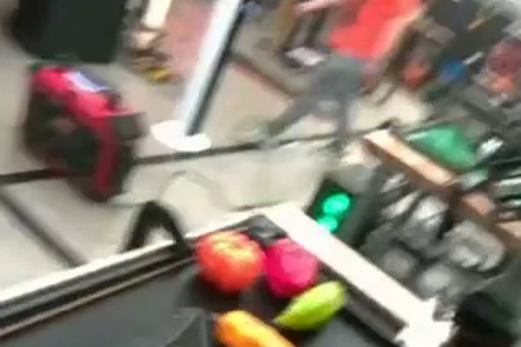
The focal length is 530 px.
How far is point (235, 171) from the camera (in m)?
3.11
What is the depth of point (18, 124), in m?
2.43
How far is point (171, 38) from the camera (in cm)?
425.4
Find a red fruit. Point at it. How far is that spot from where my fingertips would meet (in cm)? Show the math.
Where the fingertips would meet: at (383, 336), depth ≈ 11.0 cm
Red fruit: at (291, 263), depth ≈ 72.4 cm
Forward = object depth - fingertip depth = 72.4 - 11.0 = 61.4 cm
Right of the fingertips ≈ -6.7 cm
Down from the fingertips ≈ 0.9 cm
Distance = √(forward² + right² + down²) = √(61.4² + (-6.7)² + 0.9²) = 61.8 cm
